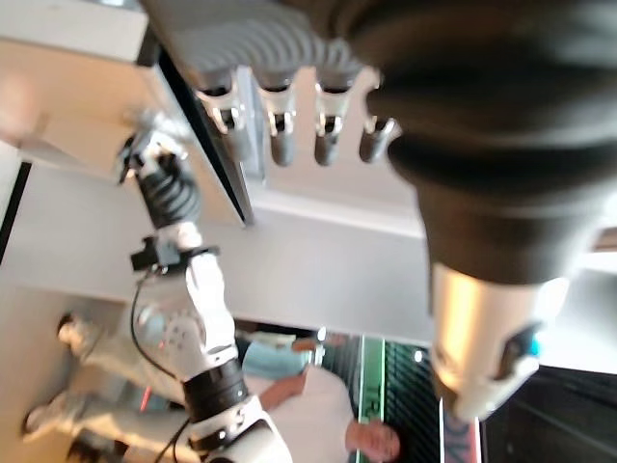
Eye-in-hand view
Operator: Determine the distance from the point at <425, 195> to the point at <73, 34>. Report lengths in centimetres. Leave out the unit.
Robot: 23.6
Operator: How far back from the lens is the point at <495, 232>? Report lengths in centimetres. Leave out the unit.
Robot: 6.0
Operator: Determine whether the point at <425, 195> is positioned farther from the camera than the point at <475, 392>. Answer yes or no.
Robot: No
